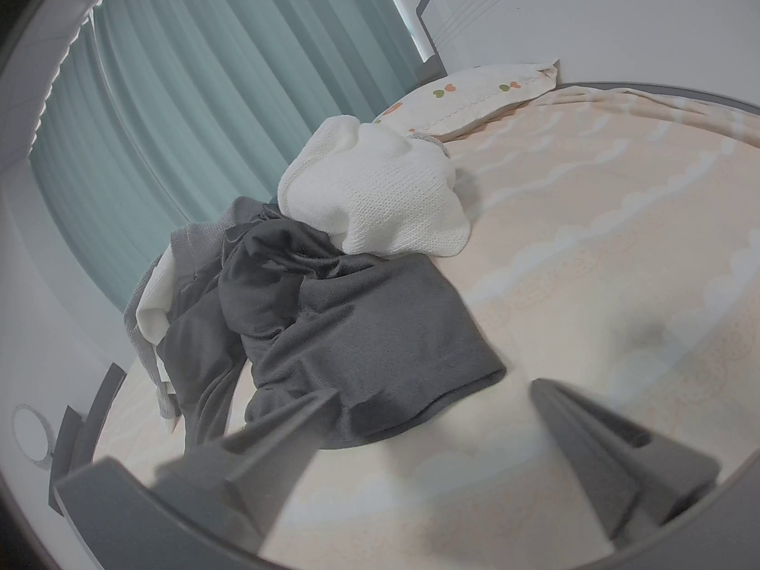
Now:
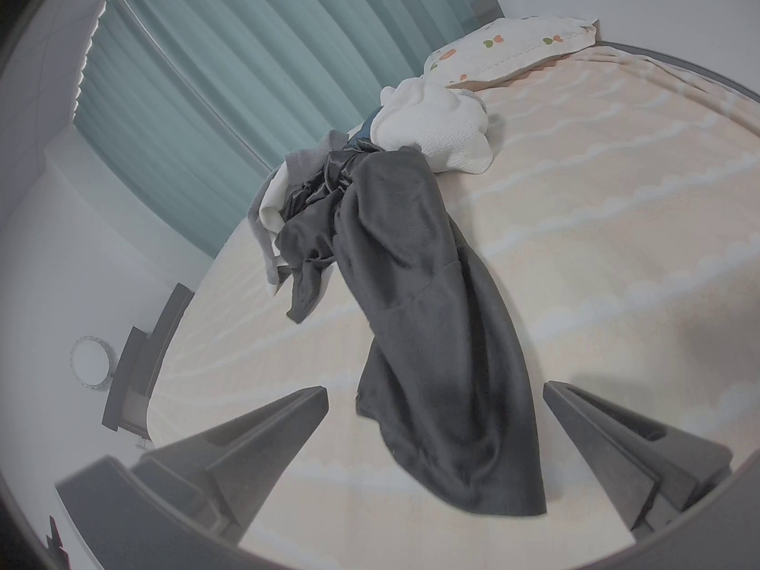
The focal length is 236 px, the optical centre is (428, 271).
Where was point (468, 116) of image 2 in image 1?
[428, 161]
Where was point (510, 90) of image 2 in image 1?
[470, 142]
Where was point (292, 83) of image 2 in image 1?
[234, 149]
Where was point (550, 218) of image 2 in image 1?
[633, 350]
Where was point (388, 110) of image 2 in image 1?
[303, 161]
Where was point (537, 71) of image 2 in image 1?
[495, 122]
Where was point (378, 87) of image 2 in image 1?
hidden
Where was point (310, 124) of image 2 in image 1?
[251, 194]
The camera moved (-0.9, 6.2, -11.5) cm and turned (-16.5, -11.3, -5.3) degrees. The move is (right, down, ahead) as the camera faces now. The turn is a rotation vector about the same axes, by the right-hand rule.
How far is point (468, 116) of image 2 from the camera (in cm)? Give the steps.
Same point in image 1: (428, 161)
Lens distortion: too large to triangulate
Depth by eye ≈ 24.4 cm
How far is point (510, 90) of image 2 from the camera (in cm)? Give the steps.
Same point in image 1: (470, 142)
Lens distortion: too large to triangulate
Depth by eye ≈ 36.6 cm
